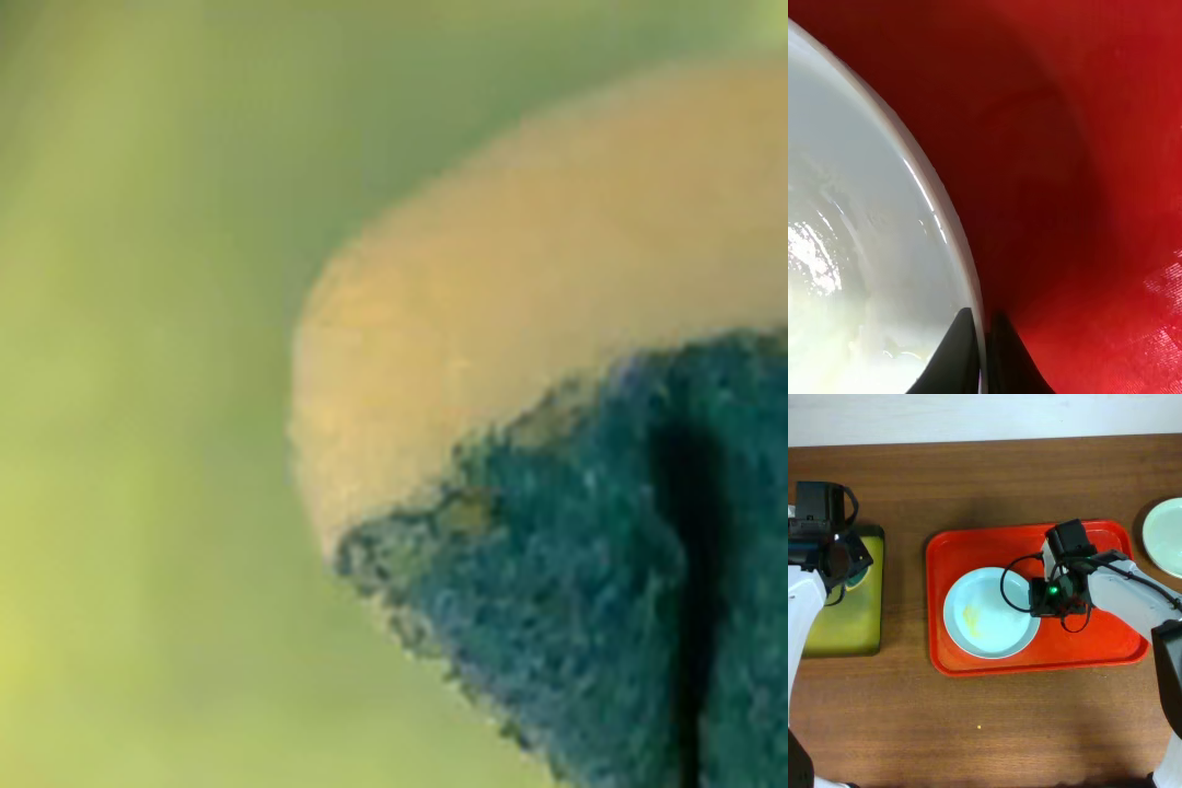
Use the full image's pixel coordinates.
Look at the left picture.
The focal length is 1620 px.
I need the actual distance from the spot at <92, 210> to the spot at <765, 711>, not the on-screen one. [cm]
around 19.4 cm
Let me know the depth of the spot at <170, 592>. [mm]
around 252 mm
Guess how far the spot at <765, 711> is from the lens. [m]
around 0.070 m
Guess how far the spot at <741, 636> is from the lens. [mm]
around 69 mm
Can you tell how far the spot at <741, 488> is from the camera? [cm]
around 6.5 cm
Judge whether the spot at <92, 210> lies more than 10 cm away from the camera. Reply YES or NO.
YES
